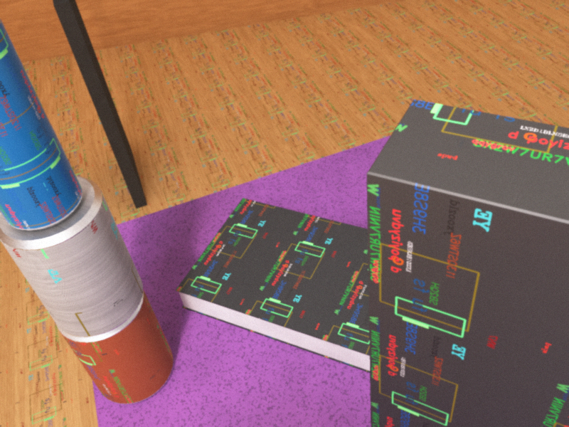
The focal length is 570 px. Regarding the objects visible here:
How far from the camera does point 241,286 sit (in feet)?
1.88

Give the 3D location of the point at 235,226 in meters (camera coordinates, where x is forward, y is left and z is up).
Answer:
(0.634, 0.054, -0.015)

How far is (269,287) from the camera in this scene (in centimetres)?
56.7

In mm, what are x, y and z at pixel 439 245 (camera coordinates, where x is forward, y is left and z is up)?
(257, -70, -15)

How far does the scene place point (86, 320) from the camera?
16.91 inches

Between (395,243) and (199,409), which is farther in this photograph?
(199,409)

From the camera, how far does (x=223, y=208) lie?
27.62 inches

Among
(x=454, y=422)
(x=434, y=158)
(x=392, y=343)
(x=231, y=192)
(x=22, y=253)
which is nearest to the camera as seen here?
(x=434, y=158)

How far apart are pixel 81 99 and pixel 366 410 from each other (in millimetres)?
2350

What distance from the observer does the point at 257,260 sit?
0.59 m

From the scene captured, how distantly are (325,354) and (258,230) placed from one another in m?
0.16

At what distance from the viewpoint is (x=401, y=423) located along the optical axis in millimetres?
389

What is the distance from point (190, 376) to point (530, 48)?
7.717ft

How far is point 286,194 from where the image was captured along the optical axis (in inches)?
27.84

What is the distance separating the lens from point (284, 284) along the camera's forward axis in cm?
56.8

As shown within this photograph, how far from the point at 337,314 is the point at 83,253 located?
246mm

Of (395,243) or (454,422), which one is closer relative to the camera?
(395,243)
